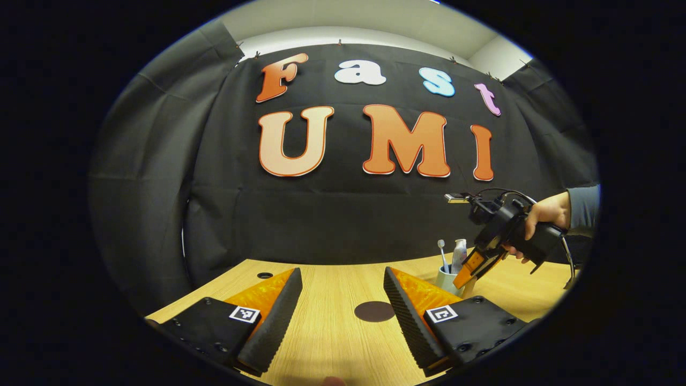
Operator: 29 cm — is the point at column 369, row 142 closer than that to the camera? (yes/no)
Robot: No
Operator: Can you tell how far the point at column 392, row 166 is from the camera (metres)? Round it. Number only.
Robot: 0.62
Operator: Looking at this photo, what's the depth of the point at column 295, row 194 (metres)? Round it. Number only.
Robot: 0.60
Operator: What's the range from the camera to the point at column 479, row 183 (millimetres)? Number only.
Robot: 635
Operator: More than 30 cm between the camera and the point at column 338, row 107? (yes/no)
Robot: Yes
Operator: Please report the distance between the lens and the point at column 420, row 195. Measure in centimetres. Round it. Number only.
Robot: 62
